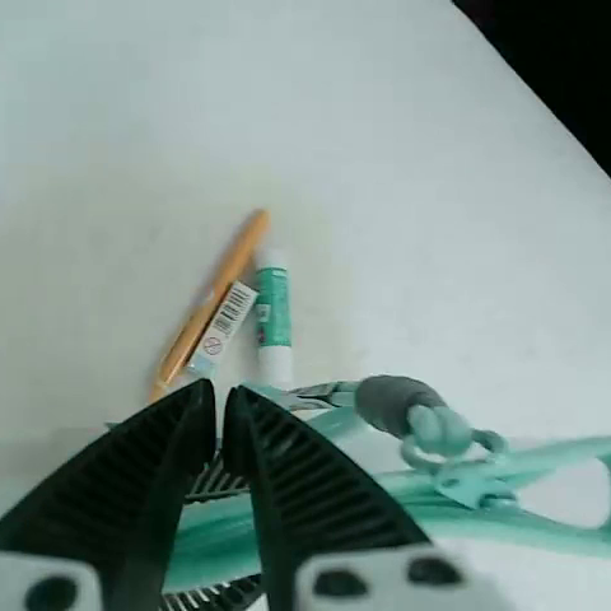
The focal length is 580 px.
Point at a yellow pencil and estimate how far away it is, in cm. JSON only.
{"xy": [239, 253], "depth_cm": 35.7}
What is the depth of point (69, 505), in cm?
9.1
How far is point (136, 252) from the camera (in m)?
0.356
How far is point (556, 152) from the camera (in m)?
0.415
